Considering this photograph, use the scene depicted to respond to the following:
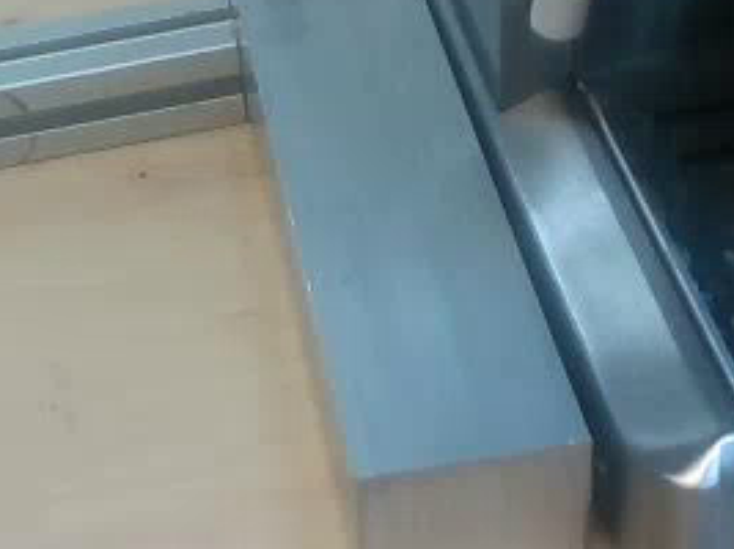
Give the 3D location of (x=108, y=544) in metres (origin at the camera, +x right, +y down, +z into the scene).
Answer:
(-0.062, 0.065, 0.395)

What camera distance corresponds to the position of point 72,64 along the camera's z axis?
48.4 cm

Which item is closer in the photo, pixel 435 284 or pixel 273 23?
pixel 435 284

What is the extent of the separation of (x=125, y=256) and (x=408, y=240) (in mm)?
104

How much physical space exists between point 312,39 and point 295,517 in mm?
133

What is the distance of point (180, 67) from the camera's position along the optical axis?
48.5cm

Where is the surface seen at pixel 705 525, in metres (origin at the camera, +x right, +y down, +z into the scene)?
(0.069, 0.052, 0.347)

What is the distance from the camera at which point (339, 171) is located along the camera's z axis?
1.361 feet

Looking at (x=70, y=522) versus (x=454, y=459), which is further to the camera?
(x=70, y=522)

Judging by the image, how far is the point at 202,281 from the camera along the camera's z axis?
1.499ft

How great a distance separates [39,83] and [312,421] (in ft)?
0.445

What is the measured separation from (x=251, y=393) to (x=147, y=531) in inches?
1.94

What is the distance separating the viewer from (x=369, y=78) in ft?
1.442

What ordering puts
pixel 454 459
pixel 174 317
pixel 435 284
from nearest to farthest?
pixel 454 459 → pixel 435 284 → pixel 174 317

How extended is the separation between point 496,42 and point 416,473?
0.124 meters

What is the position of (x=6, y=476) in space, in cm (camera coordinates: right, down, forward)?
(-9.0, 5.1, 41.1)

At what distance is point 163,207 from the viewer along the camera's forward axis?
0.479 m

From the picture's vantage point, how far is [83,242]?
0.470 metres

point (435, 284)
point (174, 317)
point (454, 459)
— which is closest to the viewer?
point (454, 459)

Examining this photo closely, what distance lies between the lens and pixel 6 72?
0.484 meters

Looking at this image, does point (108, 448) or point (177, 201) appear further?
point (177, 201)

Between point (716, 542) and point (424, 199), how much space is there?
0.109 m

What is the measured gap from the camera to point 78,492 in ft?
1.335
